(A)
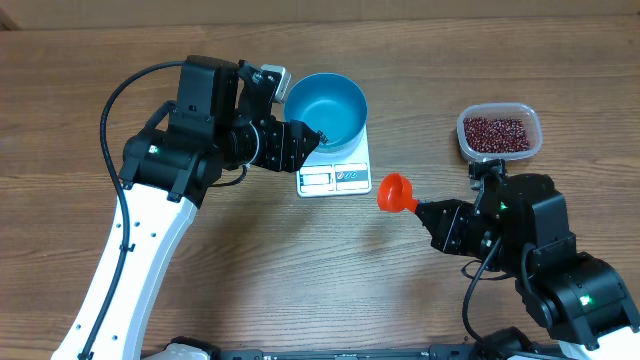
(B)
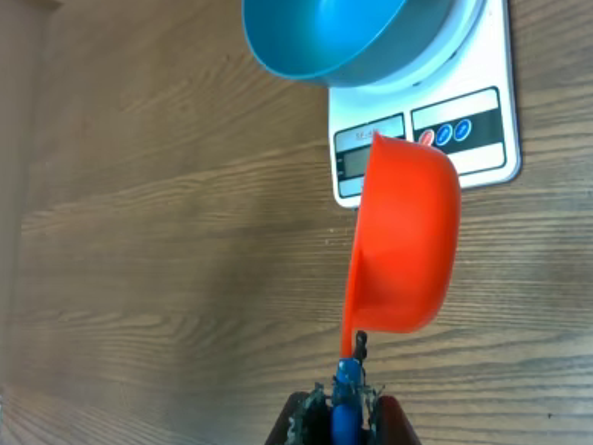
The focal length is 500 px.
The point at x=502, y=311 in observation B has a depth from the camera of 314 mm.
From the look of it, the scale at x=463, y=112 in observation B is 334 mm from the camera.
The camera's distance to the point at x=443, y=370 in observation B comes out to 337 mm.
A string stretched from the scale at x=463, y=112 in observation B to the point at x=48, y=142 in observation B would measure 774 mm.
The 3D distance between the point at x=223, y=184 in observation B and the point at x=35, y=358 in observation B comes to 478 mm.
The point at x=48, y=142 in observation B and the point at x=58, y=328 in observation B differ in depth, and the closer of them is the point at x=58, y=328 in observation B.
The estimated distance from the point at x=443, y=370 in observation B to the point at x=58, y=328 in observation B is 618 mm.
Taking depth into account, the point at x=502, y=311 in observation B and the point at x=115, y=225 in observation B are 533 mm apart.
